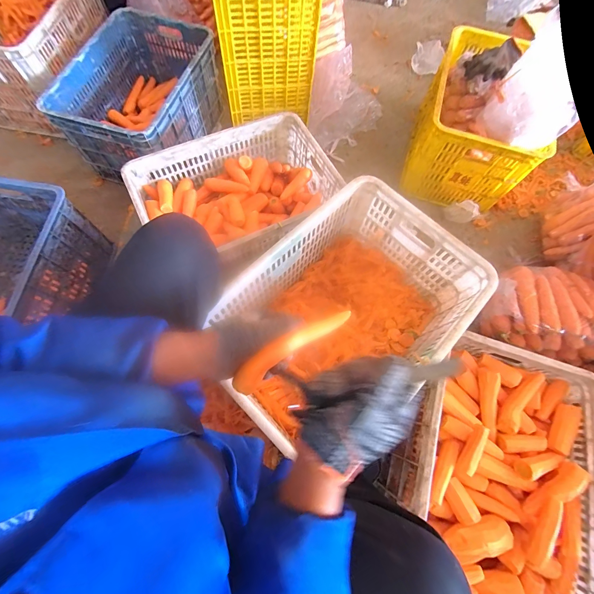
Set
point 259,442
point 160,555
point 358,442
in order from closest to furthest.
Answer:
point 160,555 → point 358,442 → point 259,442

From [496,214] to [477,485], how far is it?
1.00 meters

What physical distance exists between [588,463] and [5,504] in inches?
36.81

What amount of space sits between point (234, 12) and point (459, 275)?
3.161 ft

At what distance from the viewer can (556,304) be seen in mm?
822

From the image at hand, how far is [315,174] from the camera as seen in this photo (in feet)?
3.04

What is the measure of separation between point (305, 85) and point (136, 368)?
1.13 meters

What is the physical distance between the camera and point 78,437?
198mm

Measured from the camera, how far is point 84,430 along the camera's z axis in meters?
0.20

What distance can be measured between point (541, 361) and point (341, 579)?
65.7cm

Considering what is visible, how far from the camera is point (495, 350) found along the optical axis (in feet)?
2.24

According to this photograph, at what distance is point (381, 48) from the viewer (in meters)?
1.57

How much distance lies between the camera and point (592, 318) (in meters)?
0.76

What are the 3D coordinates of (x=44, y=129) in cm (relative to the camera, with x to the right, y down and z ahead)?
(-101.0, -66.9, 115.1)

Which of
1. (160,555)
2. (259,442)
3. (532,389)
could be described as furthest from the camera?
(532,389)

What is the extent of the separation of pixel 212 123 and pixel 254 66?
335 millimetres

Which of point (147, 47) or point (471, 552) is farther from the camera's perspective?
point (147, 47)

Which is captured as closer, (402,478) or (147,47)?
(402,478)

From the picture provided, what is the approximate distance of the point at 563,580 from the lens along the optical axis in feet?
1.87

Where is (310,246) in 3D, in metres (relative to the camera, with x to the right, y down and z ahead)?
(0.038, -0.141, 0.812)

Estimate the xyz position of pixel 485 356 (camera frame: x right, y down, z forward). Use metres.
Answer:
(0.472, 0.147, 0.719)

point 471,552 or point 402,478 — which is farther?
point 402,478

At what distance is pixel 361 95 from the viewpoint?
1.34m
